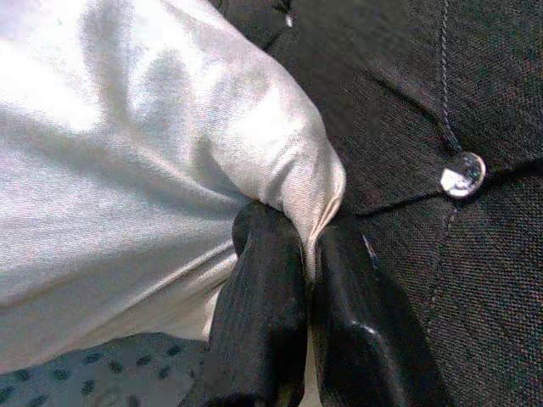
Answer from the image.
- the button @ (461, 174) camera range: 118 mm
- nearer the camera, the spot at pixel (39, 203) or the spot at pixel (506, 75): the spot at pixel (39, 203)
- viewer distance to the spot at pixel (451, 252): 116 mm
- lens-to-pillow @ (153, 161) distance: 89 mm
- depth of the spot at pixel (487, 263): 107 mm
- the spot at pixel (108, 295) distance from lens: 95 mm
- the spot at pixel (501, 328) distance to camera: 99 mm
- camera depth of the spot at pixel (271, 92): 88 mm
